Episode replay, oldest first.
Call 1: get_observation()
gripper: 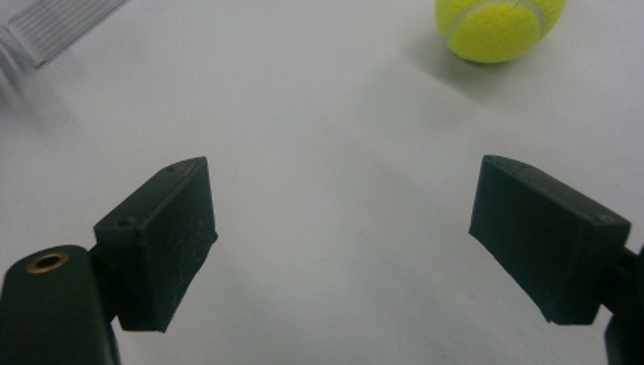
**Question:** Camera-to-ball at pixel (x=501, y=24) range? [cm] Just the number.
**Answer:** 17

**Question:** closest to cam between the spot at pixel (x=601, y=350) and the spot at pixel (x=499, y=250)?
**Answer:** spot at pixel (x=499, y=250)

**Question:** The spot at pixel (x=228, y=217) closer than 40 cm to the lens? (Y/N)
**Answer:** Y

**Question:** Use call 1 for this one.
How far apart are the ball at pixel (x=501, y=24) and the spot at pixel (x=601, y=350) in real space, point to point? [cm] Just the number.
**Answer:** 15

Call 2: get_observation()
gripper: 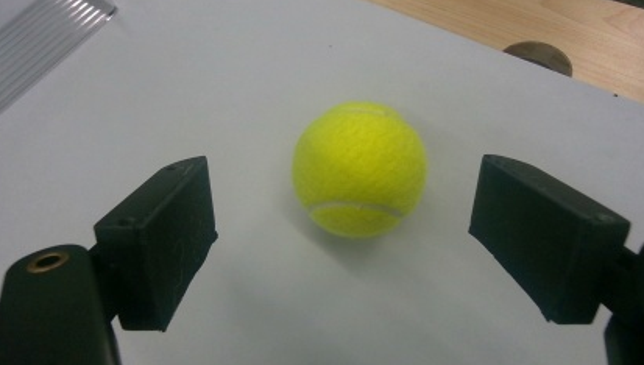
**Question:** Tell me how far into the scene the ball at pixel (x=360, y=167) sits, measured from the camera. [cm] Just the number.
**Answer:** 14

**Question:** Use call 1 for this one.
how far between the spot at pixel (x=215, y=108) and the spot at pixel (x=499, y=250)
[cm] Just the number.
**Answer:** 21

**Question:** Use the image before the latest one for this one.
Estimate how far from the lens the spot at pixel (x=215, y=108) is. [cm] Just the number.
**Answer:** 24

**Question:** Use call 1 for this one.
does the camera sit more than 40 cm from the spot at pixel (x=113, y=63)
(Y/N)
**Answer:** N

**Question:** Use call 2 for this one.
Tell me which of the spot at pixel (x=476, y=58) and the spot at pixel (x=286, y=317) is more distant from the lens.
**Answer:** spot at pixel (x=476, y=58)

